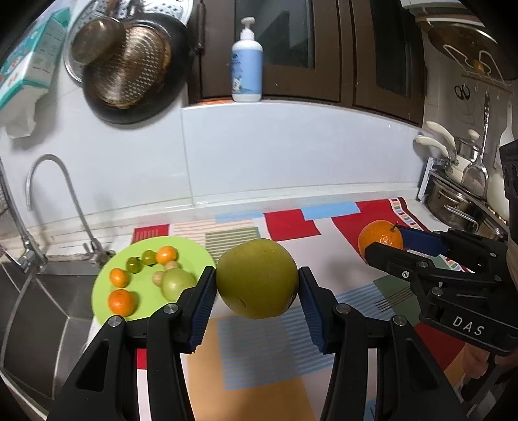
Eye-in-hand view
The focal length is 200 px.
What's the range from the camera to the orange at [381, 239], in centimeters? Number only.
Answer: 13.1
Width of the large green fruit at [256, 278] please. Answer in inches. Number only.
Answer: 1.9
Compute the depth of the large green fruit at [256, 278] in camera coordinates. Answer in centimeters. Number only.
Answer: 9.9
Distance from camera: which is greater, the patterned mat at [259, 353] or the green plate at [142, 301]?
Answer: green plate
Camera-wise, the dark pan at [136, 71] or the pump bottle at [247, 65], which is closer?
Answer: dark pan
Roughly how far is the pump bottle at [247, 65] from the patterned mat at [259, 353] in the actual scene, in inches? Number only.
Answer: 18.0
